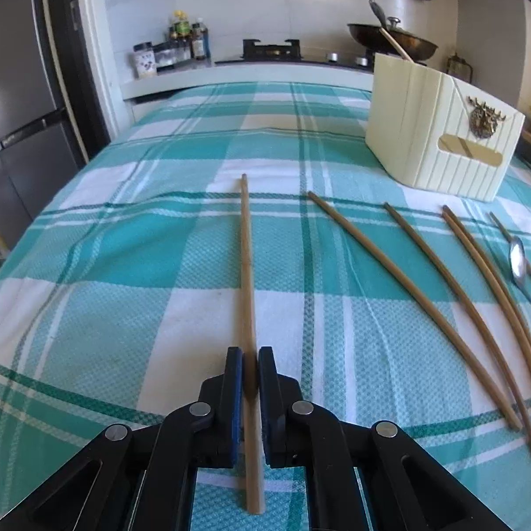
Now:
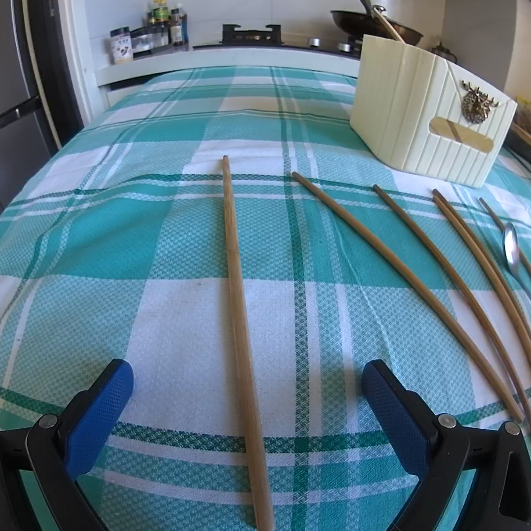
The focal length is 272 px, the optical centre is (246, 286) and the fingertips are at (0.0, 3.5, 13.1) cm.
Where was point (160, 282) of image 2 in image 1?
[185, 291]
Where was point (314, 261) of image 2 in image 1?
[323, 275]
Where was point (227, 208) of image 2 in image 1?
[243, 223]
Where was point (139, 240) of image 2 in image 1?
[166, 252]
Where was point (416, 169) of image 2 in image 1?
[427, 185]
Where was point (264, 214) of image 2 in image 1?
[280, 231]
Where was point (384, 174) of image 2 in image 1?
[395, 191]
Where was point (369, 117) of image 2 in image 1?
[382, 135]
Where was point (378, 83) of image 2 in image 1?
[389, 102]
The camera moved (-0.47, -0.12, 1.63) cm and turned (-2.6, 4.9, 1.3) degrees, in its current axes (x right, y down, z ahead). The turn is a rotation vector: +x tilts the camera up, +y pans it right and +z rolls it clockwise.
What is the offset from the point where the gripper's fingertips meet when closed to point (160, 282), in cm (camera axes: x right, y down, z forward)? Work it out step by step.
Same point in image 1: (185, 291)
Lens distortion: small
With the camera's turn undone = (185, 291) rotated by (2.6, -4.9, -1.3) degrees = (160, 280)
Parallax in y = 280 − 282 = -2 px, too small to triangulate
Depth ≈ 13.6 cm
Right of the camera ≈ -4.5 cm
Down from the camera ≈ -0.2 cm
From the fingertips = (right, down, depth) − fingertips = (-4.5, -0.2, 13.6) − (0.0, 3.5, 13.1) = (-4.5, -3.7, 0.5) cm
Between the fingers? no
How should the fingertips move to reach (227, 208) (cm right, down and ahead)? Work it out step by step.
Same point in image 1: (243, 223)
Lens distortion: small
With the camera's turn undone = (243, 223) rotated by (2.6, -4.9, -1.3) degrees = (218, 210)
Parallax in x = 218 − 227 = -9 px, too small to triangulate
Depth ≈ 16.7 cm
Right of the camera ≈ -1.2 cm
Down from the camera ≈ -5.0 cm
From the fingertips = (right, down, depth) − fingertips = (-1.2, -5.0, 16.7) − (0.0, 3.5, 13.1) = (-1.2, -8.5, 3.6) cm
Between the fingers? no
